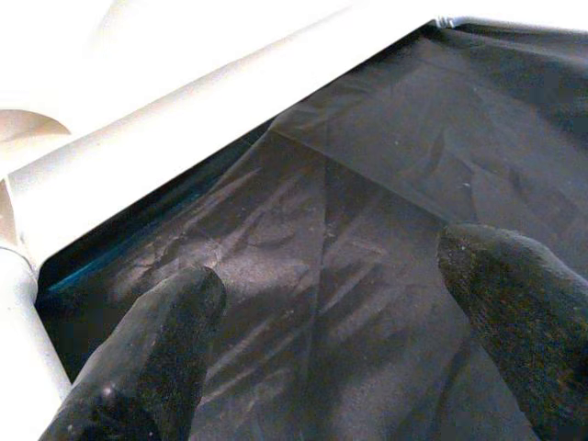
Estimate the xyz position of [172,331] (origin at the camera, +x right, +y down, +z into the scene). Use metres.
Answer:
(-0.023, 0.021, 0.069)

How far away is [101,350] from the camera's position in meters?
0.067

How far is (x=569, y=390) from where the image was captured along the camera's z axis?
61mm

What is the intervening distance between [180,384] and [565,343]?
6.8 cm

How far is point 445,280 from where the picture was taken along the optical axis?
0.100 metres

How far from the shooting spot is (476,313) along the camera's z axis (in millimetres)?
85

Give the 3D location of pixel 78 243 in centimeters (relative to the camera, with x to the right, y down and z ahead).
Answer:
(-13.8, 1.7, 23.7)

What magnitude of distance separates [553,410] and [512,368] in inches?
0.41

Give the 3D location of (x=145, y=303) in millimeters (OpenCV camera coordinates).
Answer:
(-31, 18, 77)

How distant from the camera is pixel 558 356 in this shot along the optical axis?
63mm

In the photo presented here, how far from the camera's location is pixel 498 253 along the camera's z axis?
7.9 centimetres

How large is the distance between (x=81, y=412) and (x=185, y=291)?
0.029m

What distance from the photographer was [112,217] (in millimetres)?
251

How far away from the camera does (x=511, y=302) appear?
0.073 metres

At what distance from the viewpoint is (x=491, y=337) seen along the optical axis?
8.0cm

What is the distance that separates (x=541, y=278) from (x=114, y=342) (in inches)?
3.12
